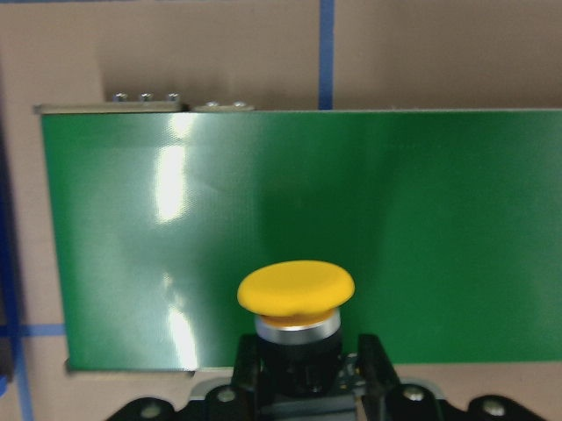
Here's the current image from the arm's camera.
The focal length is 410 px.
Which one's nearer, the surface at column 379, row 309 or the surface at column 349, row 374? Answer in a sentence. In the depth comparison of the surface at column 379, row 309 and the surface at column 349, row 374, the closer one is the surface at column 349, row 374.
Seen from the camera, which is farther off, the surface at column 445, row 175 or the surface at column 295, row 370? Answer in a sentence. Of the surface at column 445, row 175 and the surface at column 295, row 370, the one farther from the camera is the surface at column 445, row 175.
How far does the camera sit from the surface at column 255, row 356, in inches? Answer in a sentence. The estimated depth of the surface at column 255, row 356 from the camera is 5.5 inches.
